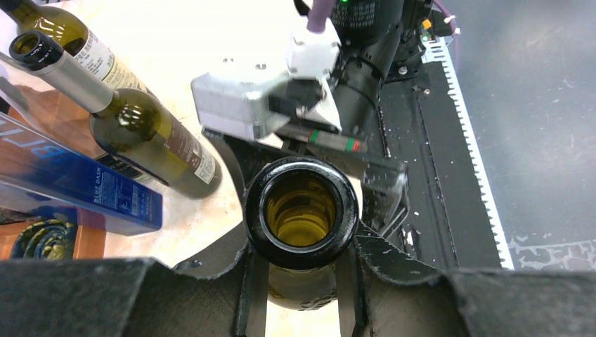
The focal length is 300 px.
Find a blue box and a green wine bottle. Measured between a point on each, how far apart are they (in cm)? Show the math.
Blue box: pixel (56, 184), depth: about 29.1 cm
Green wine bottle: pixel (46, 19), depth: about 34.2 cm
Difference in the image plane: about 19.2 cm
Depth difference = 34.2 - 29.1 = 5.1 cm
Distance = sqrt(difference in the image plane^2 + depth difference^2) = sqrt(19.2^2 + 5.1^2) = 19.9 cm
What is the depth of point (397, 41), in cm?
23.3
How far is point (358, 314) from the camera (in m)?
0.063
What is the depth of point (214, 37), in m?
0.587
